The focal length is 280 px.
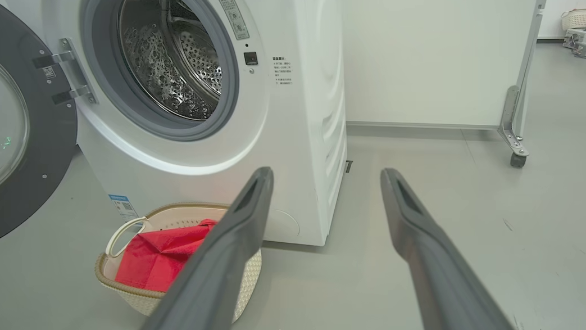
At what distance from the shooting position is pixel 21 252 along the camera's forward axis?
0.879 m

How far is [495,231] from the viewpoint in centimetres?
68.9

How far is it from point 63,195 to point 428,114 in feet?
4.951

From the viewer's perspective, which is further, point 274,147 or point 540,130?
point 540,130

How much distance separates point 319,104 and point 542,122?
4.087ft

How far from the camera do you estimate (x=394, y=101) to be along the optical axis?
1.092 metres

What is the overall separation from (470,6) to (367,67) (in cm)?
38.9

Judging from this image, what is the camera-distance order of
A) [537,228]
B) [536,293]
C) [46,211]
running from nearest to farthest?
[536,293] → [537,228] → [46,211]

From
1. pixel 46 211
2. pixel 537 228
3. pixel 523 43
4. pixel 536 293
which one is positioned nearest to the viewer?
pixel 536 293

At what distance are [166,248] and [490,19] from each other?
1185 millimetres

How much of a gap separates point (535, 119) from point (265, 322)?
4.831ft

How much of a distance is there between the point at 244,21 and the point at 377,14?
68.1 cm

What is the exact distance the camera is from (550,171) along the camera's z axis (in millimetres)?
858

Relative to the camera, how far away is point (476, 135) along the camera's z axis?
112.9 cm

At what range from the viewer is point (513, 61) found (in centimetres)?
89.7

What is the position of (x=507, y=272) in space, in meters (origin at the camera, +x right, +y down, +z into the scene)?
(0.497, 0.250, 0.581)

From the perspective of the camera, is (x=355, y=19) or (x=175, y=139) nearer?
(x=175, y=139)

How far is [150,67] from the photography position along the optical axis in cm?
73.7

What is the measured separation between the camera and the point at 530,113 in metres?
1.252

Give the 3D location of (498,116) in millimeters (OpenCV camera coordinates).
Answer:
(801, -193, 998)

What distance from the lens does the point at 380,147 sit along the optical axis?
45.63 inches

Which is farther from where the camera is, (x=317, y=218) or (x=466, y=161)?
(x=466, y=161)

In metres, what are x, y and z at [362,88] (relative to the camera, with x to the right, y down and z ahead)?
(0.280, -0.314, 1.105)
